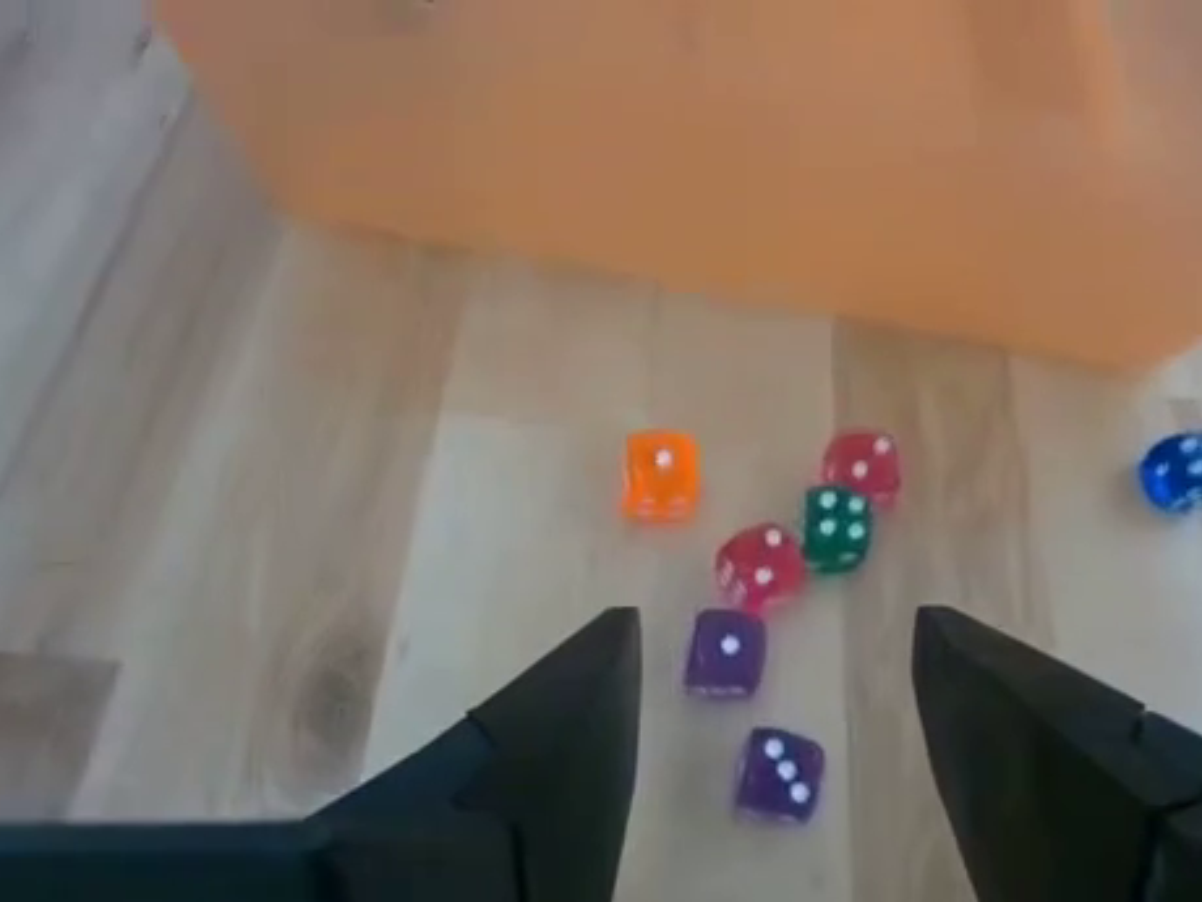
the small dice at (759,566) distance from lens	161 millimeters
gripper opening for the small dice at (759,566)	17 millimeters
